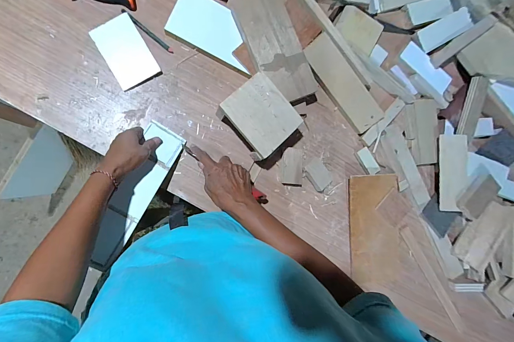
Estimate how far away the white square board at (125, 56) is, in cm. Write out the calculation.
Opposite edges: (107, 21), (144, 82)
Real size across the view ~ 13.2 cm
Size in the image = sqrt((144 - 107)**2 + (82 - 21)**2) = 71 px
Focal length ~ 260 px
Depth = focal length * real size / size in the image = 260 * 13.2 / 71 = 48.3 cm
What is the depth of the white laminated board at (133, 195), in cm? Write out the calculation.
Opposite edges: (169, 129), (100, 270)
Real size across the view ~ 26.4 cm
Size in the image = sqrt((169 - 100)**2 + (270 - 129)**2) = 157 px
Depth = focal length * real size / size in the image = 260 * 26.4 / 157 = 43.7 cm
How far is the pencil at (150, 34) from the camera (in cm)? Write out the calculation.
Opposite edges: (121, 10), (173, 53)
Real size across the view ~ 12.6 cm
Size in the image = sqrt((173 - 121)**2 + (53 - 10)**2) = 67 px
Depth = focal length * real size / size in the image = 260 * 12.6 / 67 = 48.9 cm
